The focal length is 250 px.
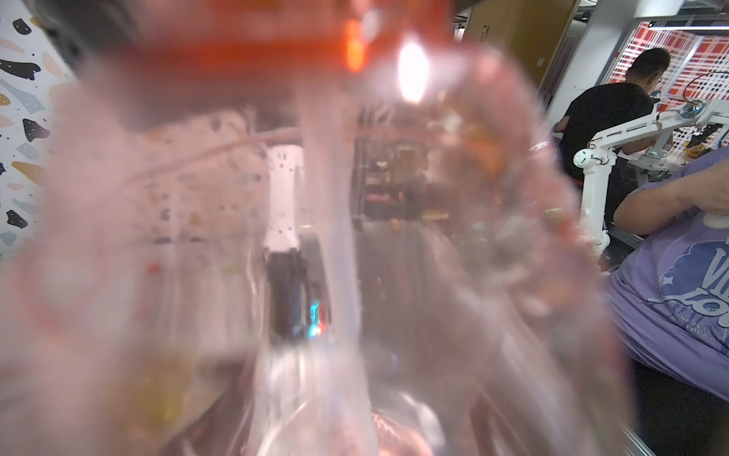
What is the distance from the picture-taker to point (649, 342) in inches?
27.84

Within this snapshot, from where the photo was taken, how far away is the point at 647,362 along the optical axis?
71.6 centimetres

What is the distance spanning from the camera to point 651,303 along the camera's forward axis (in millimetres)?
718
